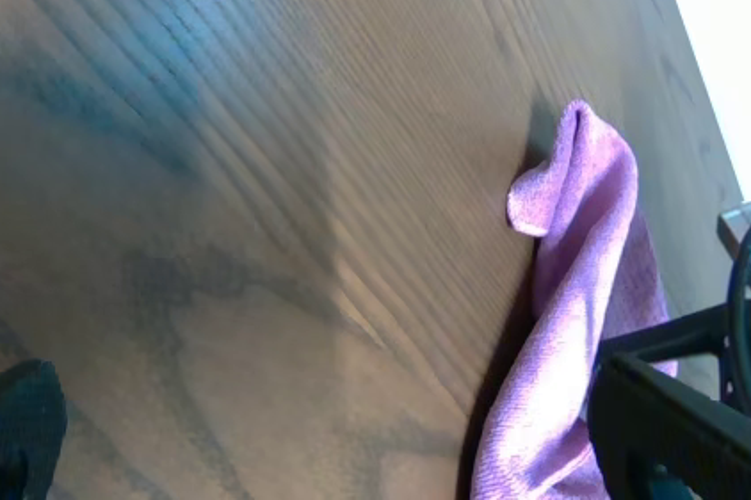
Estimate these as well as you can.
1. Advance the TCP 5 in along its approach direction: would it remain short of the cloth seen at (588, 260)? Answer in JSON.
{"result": true}
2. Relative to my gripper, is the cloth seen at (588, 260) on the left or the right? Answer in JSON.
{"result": "right"}
